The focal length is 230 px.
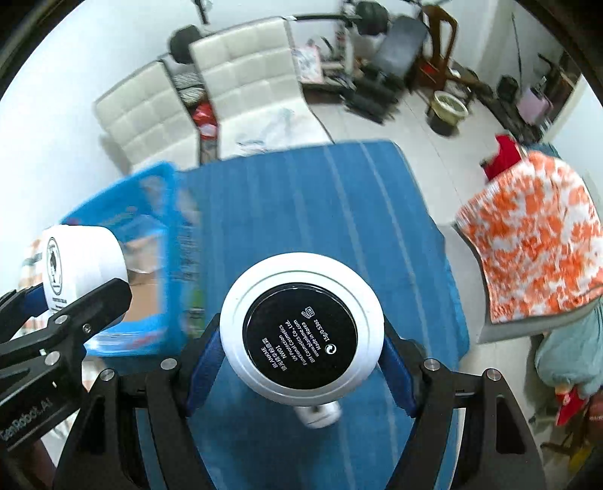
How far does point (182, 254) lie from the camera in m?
0.276

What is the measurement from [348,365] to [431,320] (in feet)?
0.843

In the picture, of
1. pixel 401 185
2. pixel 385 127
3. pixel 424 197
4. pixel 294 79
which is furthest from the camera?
pixel 385 127

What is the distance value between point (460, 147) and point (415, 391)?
184.8 centimetres

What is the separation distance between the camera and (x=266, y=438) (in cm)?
24.7

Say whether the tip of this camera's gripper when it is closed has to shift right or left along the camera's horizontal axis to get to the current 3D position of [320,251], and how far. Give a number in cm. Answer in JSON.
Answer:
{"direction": "right", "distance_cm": 3.0}

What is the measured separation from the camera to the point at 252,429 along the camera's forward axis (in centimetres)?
25.4

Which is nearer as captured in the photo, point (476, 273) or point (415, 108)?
point (476, 273)

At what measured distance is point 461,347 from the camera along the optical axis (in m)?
0.494

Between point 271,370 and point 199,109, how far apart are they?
172.9cm

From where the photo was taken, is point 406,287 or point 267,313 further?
point 406,287

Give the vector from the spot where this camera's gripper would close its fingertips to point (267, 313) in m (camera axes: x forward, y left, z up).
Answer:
(-0.035, 0.014, 0.013)

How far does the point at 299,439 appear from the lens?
24.4cm

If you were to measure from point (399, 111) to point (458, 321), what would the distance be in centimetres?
159.2

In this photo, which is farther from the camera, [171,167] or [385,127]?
[385,127]

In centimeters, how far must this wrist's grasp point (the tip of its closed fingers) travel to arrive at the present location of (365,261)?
21.2

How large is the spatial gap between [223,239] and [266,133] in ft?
2.182

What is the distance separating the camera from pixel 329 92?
1438mm

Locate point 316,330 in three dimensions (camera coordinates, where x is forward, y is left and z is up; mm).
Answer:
(92, -7, -31)

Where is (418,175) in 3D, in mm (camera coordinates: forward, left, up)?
(1197, -718, 486)

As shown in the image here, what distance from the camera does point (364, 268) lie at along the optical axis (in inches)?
12.40

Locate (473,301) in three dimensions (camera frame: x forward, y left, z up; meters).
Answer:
(0.546, -0.525, -0.137)

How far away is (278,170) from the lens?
38.0 cm

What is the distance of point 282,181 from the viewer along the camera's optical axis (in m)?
0.372

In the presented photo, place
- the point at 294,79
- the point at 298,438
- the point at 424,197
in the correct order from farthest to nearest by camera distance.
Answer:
the point at 424,197 → the point at 294,79 → the point at 298,438

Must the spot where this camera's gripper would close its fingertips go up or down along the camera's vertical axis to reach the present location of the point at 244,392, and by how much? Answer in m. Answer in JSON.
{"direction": "down", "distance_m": 0.150}

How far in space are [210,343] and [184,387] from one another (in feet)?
0.081
